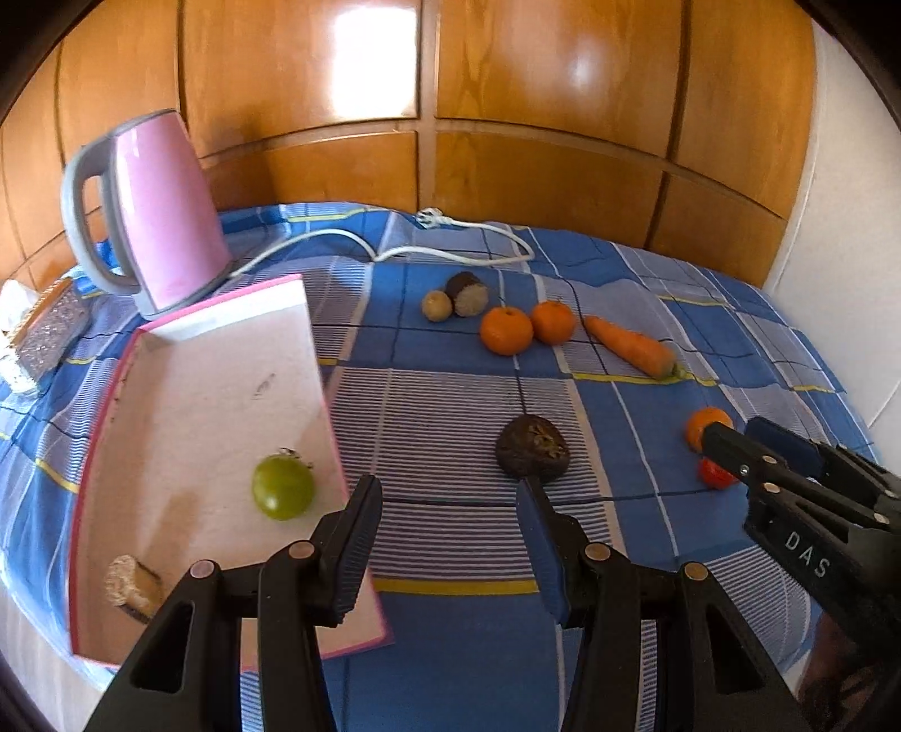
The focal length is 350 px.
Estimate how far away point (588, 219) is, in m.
0.464
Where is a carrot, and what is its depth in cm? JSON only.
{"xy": [630, 347], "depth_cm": 26.4}
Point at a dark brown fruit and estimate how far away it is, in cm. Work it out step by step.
Location: (532, 447)
Edges: (495, 443), (570, 452)
Span in pixels = sqrt((570 - 495)^2 + (452 - 443)^2) = 76 px
Actual span ≈ 4.2 cm
Distance = focal length * actual span / span in pixels = 350 * 4.2 / 76 = 19.3 cm
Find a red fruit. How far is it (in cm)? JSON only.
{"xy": [716, 476], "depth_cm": 17.3}
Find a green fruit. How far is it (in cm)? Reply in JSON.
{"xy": [282, 487], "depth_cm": 14.5}
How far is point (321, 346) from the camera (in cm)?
26.2
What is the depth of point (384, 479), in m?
0.183
